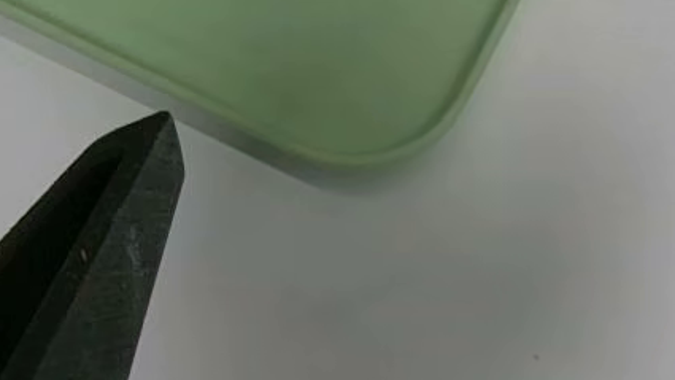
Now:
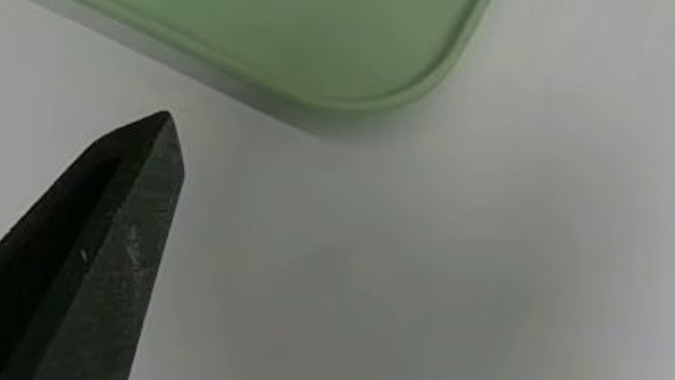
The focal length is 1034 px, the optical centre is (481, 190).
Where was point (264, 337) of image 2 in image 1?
out of view
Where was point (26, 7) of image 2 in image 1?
[27, 57]
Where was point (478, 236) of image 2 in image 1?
[485, 289]
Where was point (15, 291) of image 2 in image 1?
on the gripper
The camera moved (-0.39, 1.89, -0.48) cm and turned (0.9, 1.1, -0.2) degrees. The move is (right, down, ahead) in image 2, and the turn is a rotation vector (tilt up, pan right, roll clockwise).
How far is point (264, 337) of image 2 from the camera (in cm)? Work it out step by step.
Same point in image 1: out of view, so can't triangulate
Depth ≈ 27.3 cm
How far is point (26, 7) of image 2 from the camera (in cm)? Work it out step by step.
Same point in image 1: (27, 57)
Lens distortion: small
Without the rotation = (27, 57) rotated by (-0.9, -1.1, 0.2) degrees = (4, 71)
Disparity in y = 71 − 7 = 64 px
Pixels from centre = 71 − 190 = -119 px
Depth = (focal length × move down − pixels from centre × move ahead) / disparity = (1034 × 1.89 − (-119) × (-0.48)) / 64 = (1954.26 − 57.12) / 64 = 1897.14 / 64 = 29.6 cm
